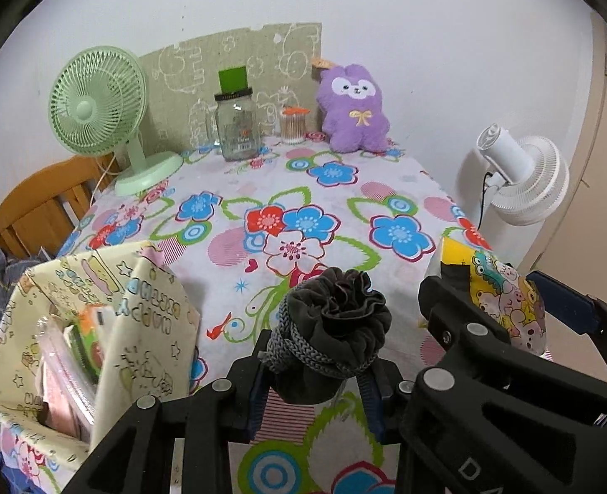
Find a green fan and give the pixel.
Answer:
(99, 104)

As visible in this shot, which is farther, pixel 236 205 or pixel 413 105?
pixel 413 105

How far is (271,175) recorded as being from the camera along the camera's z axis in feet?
1.370

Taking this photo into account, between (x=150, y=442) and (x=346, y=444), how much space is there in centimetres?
14.5

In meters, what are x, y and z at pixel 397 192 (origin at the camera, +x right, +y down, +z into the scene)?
(0.140, -0.084, 0.365)

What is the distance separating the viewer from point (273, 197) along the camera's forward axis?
0.364 metres

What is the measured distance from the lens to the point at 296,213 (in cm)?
33.1

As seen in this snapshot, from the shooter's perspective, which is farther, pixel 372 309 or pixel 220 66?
pixel 220 66

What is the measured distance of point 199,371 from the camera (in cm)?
18.2

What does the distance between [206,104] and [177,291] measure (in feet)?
1.685

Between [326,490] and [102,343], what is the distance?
0.180 meters

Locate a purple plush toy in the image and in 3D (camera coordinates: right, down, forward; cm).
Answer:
[353,110], at (9.4, -26.5, 44.1)

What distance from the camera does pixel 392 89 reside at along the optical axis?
20.47 inches

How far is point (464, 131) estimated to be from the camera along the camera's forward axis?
23.29 inches

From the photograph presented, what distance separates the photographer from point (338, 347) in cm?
7.3

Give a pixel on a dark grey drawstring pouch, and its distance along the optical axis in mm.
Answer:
(335, 330), 77 mm

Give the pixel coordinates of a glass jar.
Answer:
[236, 127]

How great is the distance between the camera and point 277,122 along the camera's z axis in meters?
0.564

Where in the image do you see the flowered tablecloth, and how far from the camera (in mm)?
(309, 179), 396 mm

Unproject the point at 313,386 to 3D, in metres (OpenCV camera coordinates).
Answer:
(0.003, 0.049, 0.081)

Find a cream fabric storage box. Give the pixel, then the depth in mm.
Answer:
(151,313), 138 mm

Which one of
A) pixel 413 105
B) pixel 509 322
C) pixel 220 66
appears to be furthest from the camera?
pixel 413 105

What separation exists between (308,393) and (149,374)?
0.331ft
